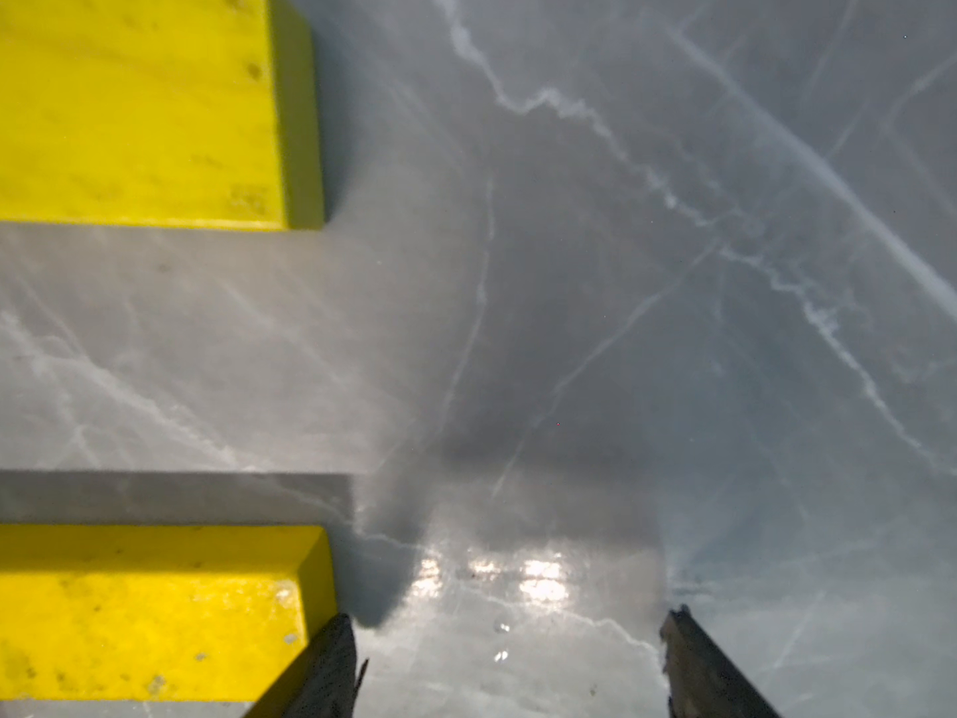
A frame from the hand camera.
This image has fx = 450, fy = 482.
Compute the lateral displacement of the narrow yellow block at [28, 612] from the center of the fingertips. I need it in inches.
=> left by 3.6 inches
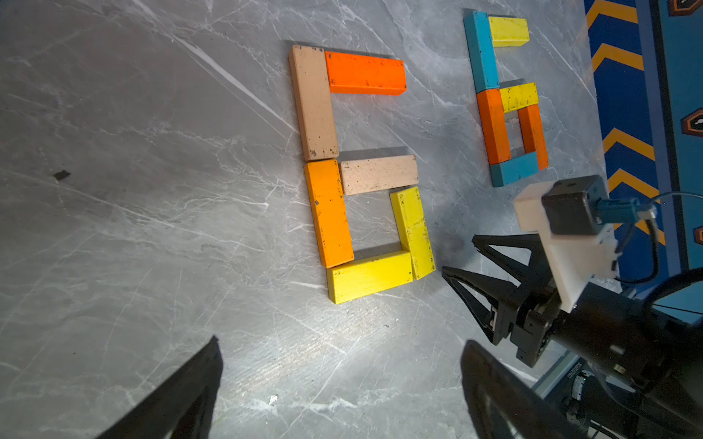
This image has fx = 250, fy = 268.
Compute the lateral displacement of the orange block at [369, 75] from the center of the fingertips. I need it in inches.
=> right by 1.0 inches
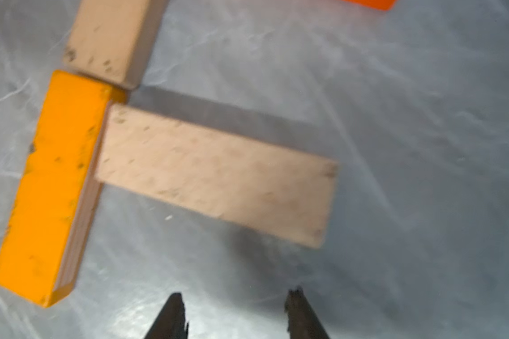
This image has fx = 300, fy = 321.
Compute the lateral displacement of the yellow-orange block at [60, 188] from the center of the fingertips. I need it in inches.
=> left by 2.8 inches
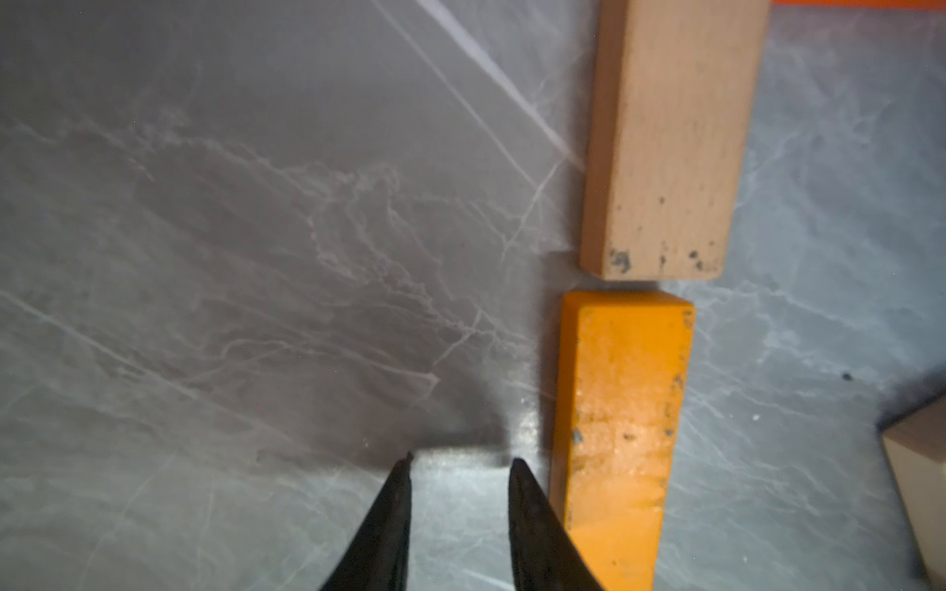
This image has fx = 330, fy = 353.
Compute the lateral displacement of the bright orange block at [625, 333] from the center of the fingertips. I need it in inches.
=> right by 1.5 inches
